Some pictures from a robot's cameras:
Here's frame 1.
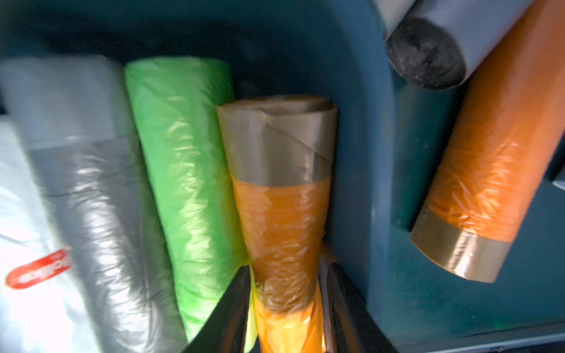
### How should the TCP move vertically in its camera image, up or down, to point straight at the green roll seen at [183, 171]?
up

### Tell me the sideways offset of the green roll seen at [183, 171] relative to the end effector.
left by 5 centimeters

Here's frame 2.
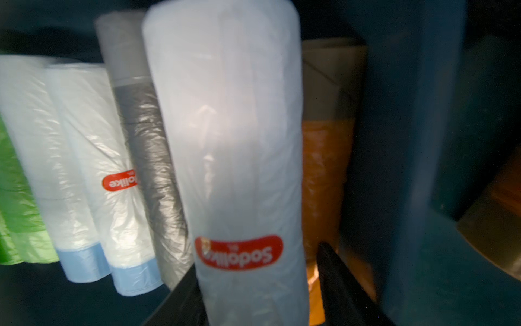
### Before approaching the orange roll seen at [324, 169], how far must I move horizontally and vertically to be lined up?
right by 2 centimeters; up by 5 centimeters

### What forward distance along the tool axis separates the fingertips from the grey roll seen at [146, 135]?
3 centimeters

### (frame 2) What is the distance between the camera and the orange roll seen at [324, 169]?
8 centimeters

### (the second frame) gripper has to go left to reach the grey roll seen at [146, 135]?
yes

